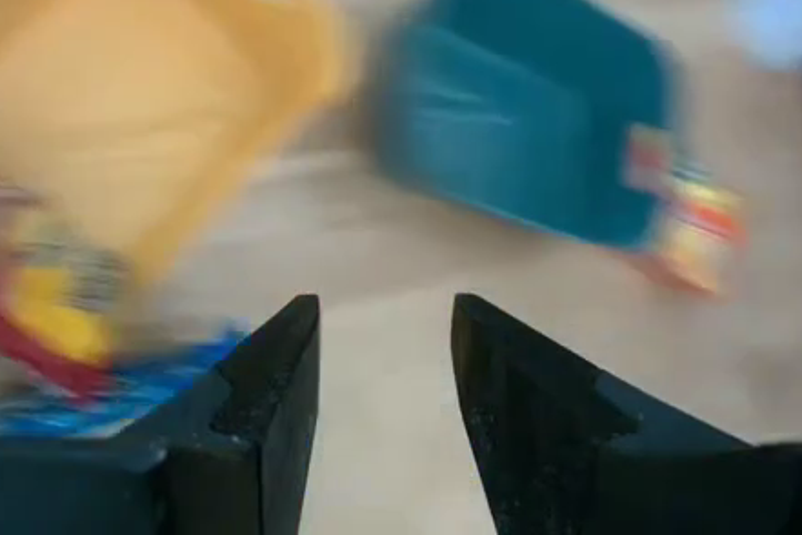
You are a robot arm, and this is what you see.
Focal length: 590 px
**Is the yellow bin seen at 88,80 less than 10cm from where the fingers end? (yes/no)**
no

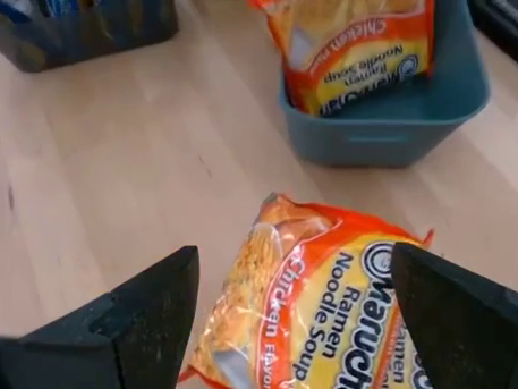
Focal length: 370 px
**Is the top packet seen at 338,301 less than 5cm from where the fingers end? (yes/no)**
no

